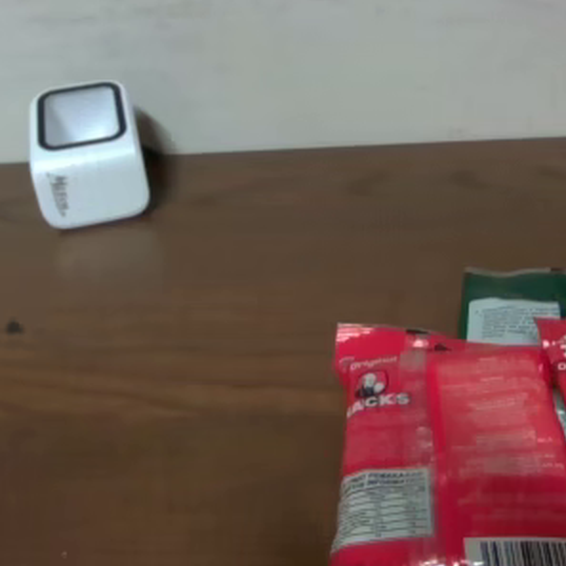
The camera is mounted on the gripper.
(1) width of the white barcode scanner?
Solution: 85 millimeters.
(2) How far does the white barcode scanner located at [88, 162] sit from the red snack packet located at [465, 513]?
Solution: 375 millimeters.
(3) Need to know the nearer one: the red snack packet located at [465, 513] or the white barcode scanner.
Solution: The red snack packet.
